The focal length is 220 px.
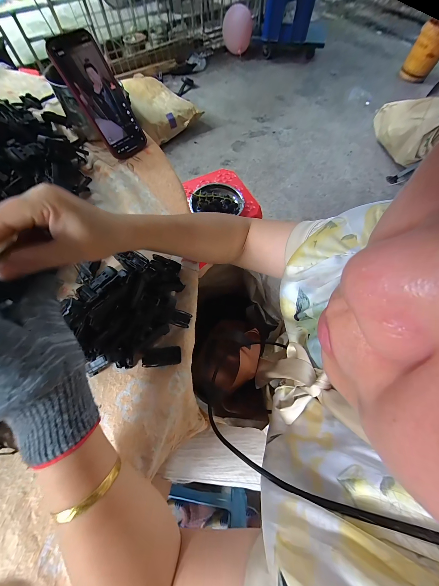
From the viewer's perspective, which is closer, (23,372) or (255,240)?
(23,372)

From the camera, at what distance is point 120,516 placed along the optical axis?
17.4 centimetres

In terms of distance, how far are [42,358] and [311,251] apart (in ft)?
0.90

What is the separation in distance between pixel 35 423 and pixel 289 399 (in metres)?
0.27

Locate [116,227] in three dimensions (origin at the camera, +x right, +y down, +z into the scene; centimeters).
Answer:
(-10.1, -6.3, 21.2)

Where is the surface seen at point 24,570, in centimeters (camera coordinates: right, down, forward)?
(-17.7, 25.1, 19.7)

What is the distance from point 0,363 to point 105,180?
1.143 feet

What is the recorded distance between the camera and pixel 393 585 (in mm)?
115

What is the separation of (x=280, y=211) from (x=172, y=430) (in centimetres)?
149.4

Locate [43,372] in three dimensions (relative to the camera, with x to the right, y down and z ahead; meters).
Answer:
(-0.123, 0.055, 0.152)

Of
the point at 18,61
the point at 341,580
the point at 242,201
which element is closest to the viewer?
the point at 341,580

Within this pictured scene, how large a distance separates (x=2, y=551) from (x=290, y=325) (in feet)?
1.28

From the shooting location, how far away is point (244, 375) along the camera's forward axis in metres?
0.44

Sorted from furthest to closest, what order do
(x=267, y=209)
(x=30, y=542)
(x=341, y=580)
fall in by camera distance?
1. (x=267, y=209)
2. (x=30, y=542)
3. (x=341, y=580)

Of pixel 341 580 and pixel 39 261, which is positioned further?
pixel 39 261

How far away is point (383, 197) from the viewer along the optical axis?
1672mm

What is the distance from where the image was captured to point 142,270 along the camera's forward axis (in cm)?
30.3

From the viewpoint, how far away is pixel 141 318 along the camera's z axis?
24.9cm

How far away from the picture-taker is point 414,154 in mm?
1415

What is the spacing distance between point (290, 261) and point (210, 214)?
0.450 ft

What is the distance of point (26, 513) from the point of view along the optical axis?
211 millimetres

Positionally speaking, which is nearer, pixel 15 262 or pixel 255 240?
pixel 15 262

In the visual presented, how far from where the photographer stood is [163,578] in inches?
7.02
